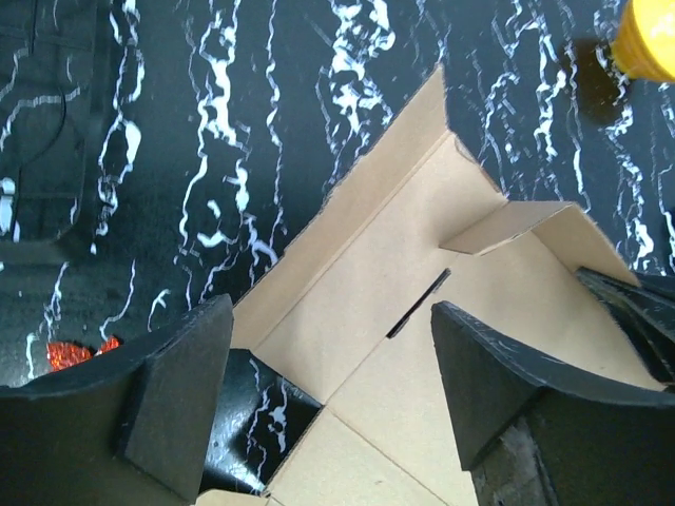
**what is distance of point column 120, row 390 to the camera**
The depth is 3.0 inches.

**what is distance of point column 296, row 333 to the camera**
The depth is 9.9 inches.

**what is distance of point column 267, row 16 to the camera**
The depth is 12.2 inches.

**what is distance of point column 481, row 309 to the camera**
The depth is 10.8 inches.

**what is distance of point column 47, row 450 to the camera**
The depth is 2.3 inches.

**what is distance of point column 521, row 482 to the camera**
The depth is 3.0 inches.

